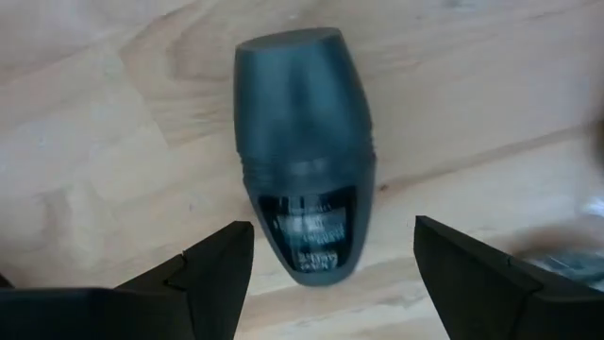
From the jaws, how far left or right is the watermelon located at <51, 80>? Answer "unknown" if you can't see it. unknown
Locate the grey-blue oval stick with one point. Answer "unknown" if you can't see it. <307, 150>
